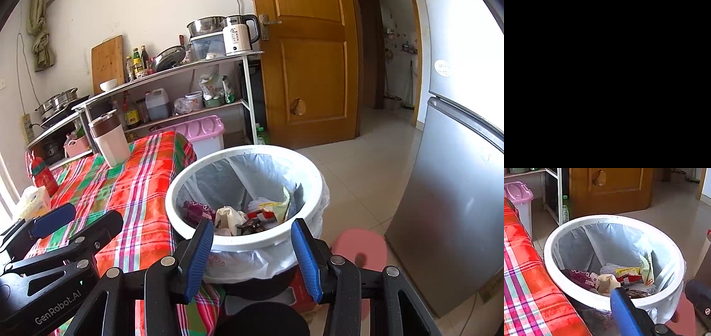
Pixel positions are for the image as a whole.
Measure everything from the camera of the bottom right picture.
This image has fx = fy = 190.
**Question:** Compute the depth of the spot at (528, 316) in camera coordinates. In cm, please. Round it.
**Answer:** 19 cm

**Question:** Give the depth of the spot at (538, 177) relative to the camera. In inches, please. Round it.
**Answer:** 51 in

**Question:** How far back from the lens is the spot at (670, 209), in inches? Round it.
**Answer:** 73 in

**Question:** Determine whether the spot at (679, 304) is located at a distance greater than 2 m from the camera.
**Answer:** nope

